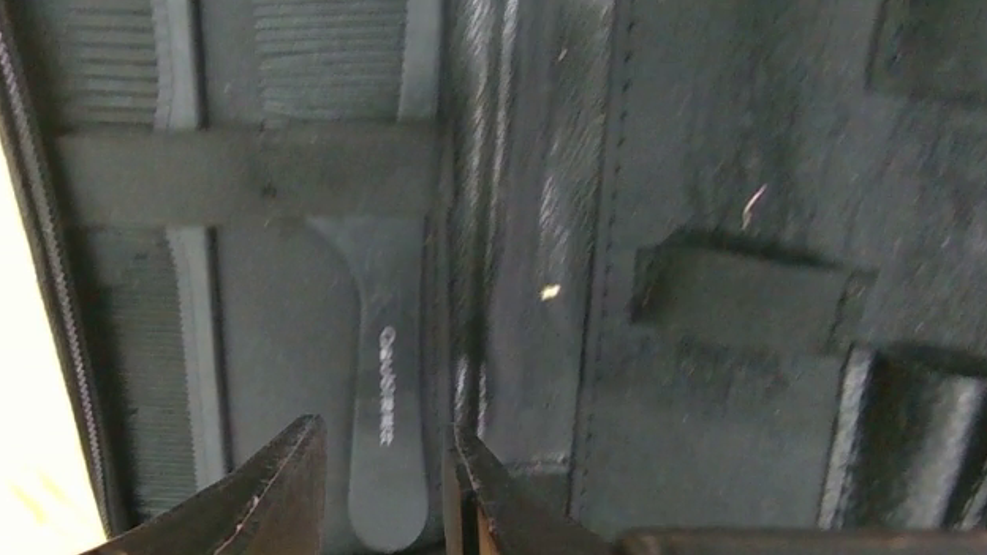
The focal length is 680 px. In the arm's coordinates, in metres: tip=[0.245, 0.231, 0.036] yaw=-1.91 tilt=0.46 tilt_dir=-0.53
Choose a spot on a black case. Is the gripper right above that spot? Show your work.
Black case: pixel (650, 225)
Where the gripper would land: (379, 408)
Error right in the picture: about 0.056 m
Error up in the picture: about 0.044 m
Picture right, in the arm's axes = (cos(yaw), sin(yaw)) = (cos(-1.91), sin(-1.91)) = (-0.333, -0.943)
Picture up, in the arm's axes = (-sin(yaw), cos(yaw)) = (0.943, -0.333)
Move = error right * picture right + error up * picture up = 0.056 * (-0.333, -0.943) + 0.044 * (0.943, -0.333) = (0.023, -0.067) m
New position = tip + move = (0.245, 0.231) + (0.023, -0.067) = (0.268, 0.164) m
Length of the move = sqrt(0.023^2 + (-0.067)^2) = 0.071 m
Lined up (within 0.02 m)? 0.071 >= 0.02, so no
